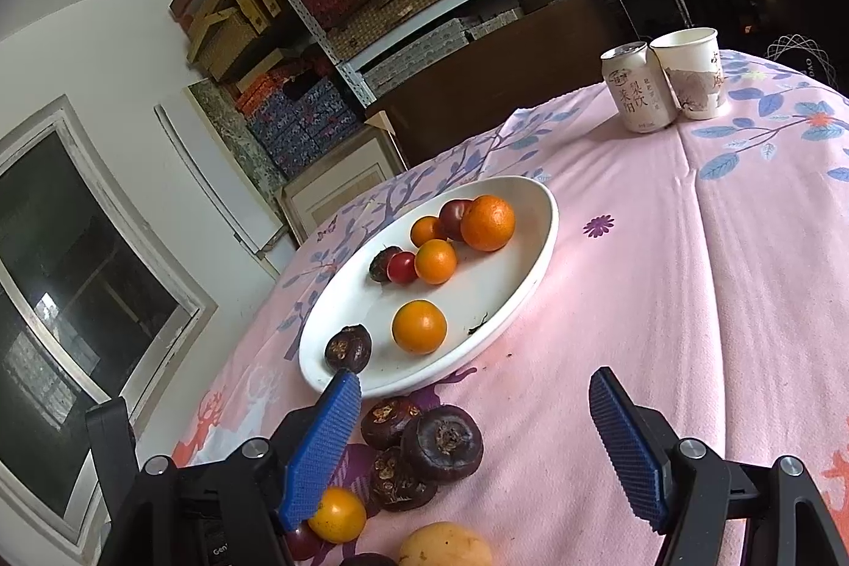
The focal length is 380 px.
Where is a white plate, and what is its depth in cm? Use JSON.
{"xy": [489, 287], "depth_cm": 28.3}
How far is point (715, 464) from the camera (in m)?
0.062
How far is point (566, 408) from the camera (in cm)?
18.2
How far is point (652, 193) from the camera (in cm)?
26.8
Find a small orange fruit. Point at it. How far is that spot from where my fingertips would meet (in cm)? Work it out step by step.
Where the fingertips would meet: at (479, 379), depth: about 12.9 cm
Small orange fruit: at (418, 323), depth: about 24.2 cm
Ahead = object depth - fingertip depth = 24.2 - 12.9 = 11.3 cm
Right of the fingertips: about -3.9 cm
Down from the fingertips: about -0.5 cm
Straight-line distance = sqrt(ahead^2 + right^2 + down^2) = sqrt(11.3^2 + (-3.9)^2 + (-0.5)^2) = 12.0 cm
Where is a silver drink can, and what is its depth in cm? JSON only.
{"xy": [641, 92], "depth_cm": 31.3}
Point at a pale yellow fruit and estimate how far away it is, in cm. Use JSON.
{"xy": [444, 563], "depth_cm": 12.0}
